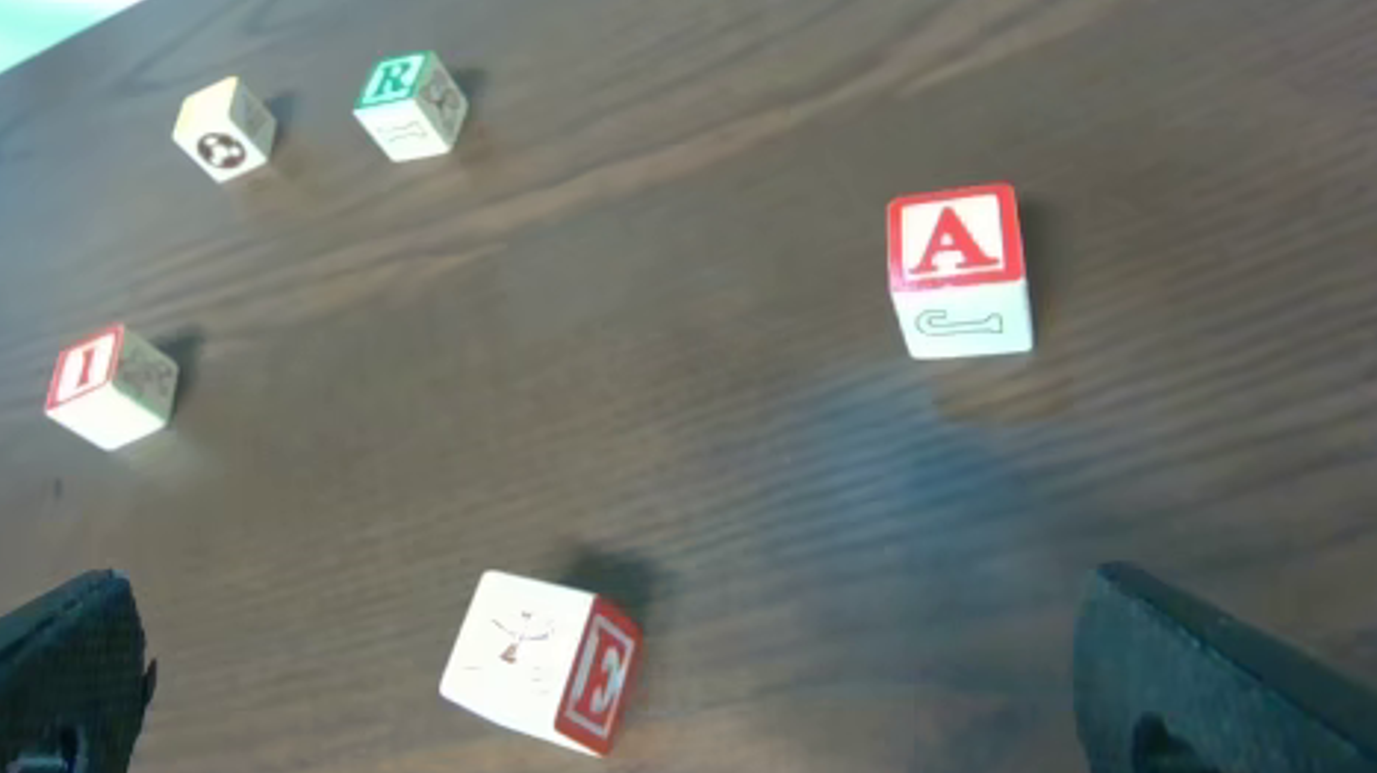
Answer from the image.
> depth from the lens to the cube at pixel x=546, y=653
I'd estimate 20.8 centimetres.
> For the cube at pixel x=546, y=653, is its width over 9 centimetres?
no
